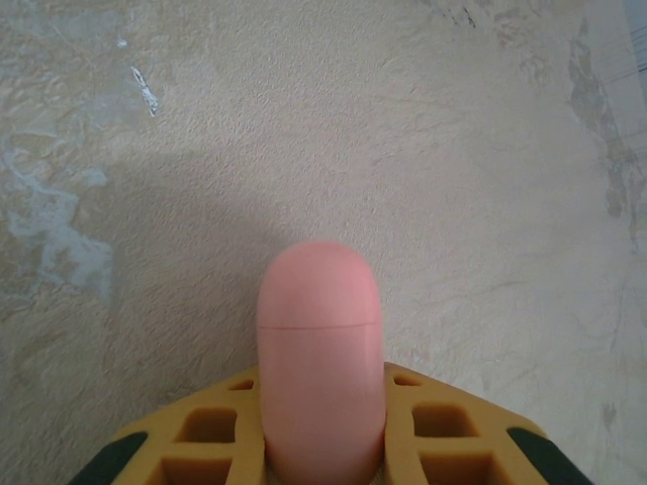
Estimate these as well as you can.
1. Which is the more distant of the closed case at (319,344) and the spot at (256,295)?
the spot at (256,295)
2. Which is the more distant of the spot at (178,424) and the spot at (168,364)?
the spot at (168,364)
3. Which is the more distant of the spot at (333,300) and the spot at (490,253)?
the spot at (490,253)
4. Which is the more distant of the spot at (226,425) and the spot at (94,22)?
the spot at (94,22)
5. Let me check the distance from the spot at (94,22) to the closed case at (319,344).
around 9.2 cm
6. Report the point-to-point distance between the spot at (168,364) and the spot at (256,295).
around 2.8 cm
